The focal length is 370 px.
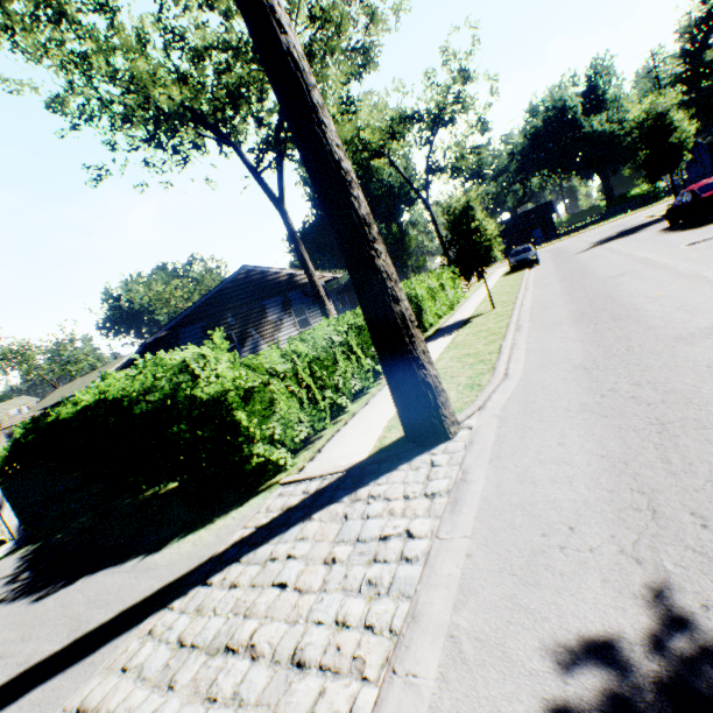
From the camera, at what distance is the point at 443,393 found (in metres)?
5.90

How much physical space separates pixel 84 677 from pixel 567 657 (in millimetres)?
4667

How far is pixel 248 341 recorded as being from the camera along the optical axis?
21.6 meters

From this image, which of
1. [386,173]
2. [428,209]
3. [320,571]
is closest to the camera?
[320,571]

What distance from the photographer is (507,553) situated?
129 inches

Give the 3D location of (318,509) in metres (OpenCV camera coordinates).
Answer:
(-0.54, 2.15, 5.22)

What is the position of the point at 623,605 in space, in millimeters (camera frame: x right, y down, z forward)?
(1791, 1669, 2507)

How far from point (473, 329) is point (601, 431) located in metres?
8.85

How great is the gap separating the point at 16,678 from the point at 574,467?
6774mm

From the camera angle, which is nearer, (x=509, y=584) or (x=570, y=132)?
(x=509, y=584)

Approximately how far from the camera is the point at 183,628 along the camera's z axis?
13.0ft

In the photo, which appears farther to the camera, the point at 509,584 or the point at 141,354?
the point at 141,354

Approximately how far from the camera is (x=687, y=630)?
7.33 feet

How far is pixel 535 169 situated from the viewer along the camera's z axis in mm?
68292

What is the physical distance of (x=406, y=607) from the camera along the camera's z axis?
3136 mm

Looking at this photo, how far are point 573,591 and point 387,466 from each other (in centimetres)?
316

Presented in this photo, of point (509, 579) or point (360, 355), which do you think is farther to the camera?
point (360, 355)

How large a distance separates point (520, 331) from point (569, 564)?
8.73 metres

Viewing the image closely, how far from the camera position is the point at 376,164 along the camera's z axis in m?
34.4

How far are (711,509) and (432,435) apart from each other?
10.7ft

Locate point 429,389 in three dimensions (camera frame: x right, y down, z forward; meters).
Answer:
(1.11, 0.51, 5.73)

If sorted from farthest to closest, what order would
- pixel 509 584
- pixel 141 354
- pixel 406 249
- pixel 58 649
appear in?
pixel 406 249 → pixel 141 354 → pixel 58 649 → pixel 509 584

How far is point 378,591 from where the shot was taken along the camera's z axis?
3.42 metres
